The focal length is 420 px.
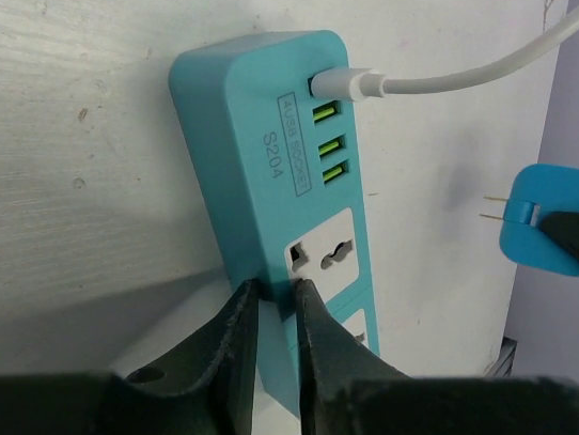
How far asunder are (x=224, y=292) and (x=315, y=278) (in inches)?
1.55

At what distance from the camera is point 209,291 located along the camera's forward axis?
16.0cm

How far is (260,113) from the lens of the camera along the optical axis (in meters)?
0.116

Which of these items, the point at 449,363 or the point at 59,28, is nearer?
the point at 59,28

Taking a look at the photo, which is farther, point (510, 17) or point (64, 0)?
point (510, 17)

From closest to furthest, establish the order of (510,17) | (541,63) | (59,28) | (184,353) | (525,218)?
1. (184,353)
2. (59,28)
3. (525,218)
4. (510,17)
5. (541,63)

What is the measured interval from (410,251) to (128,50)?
0.223 m

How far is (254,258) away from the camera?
13.7 centimetres

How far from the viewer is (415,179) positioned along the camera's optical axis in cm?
26.9

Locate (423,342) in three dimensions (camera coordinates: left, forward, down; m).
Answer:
(-0.112, 0.342, 0.104)

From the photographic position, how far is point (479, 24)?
0.298 meters

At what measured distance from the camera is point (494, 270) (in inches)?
18.20

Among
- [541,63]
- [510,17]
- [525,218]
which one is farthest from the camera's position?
[541,63]

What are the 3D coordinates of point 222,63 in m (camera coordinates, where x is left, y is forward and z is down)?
(0.017, 0.109, -0.040)

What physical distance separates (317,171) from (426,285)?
220mm

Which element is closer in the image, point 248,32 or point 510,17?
point 248,32

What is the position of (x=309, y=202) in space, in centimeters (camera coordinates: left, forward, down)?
(-0.7, 13.7, -0.5)

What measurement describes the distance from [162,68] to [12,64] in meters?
0.040

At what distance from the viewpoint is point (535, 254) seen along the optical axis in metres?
0.261

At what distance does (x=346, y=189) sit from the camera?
14.8 centimetres

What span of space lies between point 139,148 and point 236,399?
0.265 feet

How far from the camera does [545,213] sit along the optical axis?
25.6 cm
